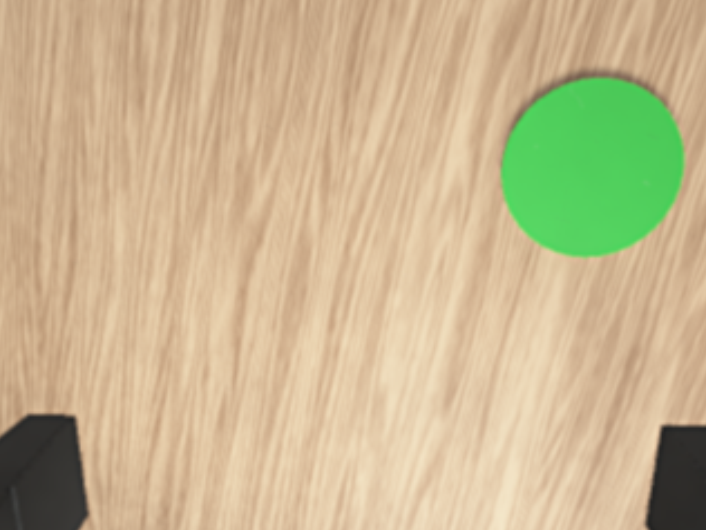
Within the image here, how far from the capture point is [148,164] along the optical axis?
1.302 feet

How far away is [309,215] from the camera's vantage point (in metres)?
0.397

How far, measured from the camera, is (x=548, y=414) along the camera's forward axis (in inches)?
16.51

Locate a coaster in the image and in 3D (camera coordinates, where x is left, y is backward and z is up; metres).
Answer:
(593, 168), at (-0.137, -0.373, 0.055)

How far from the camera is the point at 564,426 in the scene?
1.380 feet

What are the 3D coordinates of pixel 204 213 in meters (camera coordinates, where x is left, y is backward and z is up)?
(0.091, -0.402, 0.031)

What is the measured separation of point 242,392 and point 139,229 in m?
0.124

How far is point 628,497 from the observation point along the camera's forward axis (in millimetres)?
430

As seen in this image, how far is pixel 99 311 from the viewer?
0.425 meters

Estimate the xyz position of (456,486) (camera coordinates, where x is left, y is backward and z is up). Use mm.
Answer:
(-70, -438, -149)

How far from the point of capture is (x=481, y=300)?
15.86 inches

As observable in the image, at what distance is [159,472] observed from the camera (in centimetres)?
45.4
